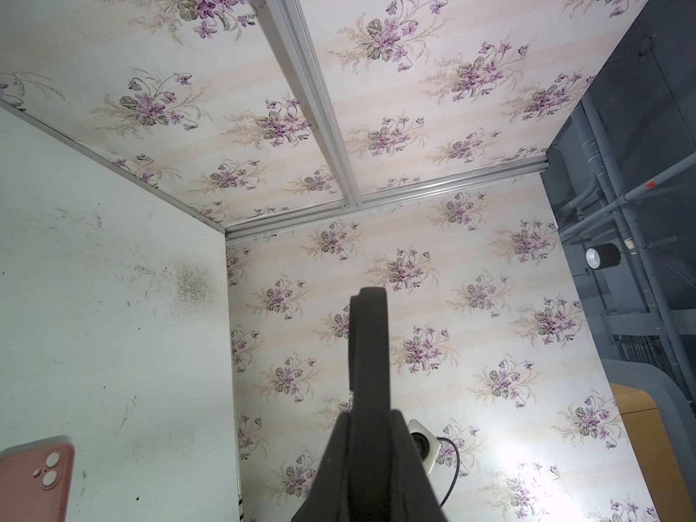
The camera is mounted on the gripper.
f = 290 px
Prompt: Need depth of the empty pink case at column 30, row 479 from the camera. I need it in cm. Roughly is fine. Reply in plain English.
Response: Close to 36 centimetres.

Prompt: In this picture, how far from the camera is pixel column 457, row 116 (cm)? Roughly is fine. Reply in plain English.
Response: Roughly 62 centimetres.

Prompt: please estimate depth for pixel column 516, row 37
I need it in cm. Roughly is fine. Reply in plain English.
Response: Roughly 47 centimetres.

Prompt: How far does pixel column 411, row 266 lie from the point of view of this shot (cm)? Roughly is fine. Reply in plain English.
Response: Roughly 84 centimetres.

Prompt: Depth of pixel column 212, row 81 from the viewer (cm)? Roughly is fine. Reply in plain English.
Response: Depth: 47 centimetres.

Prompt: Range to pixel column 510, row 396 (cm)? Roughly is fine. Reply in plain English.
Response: It's roughly 73 centimetres from the lens.

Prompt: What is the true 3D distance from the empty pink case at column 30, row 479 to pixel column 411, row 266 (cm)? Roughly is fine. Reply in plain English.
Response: About 75 centimetres, straight-line.

